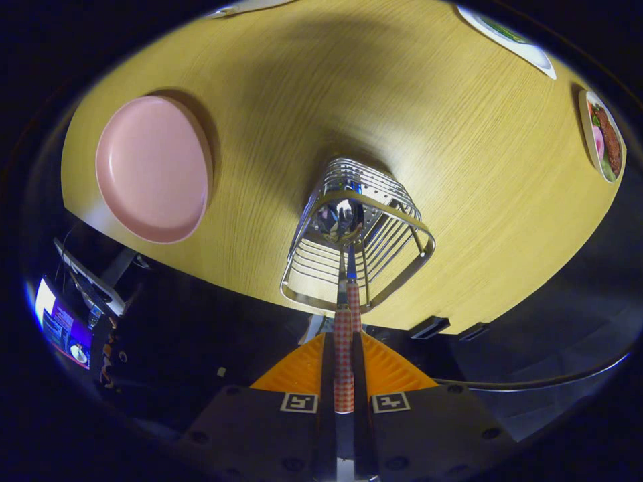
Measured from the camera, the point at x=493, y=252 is 23.2 cm away.
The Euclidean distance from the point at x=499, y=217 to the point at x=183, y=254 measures 43.6 cm.
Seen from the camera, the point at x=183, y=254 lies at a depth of 29.1 cm.
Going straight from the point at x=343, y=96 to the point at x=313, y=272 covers 23.5 cm.
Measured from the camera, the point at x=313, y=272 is 28.6 cm away.
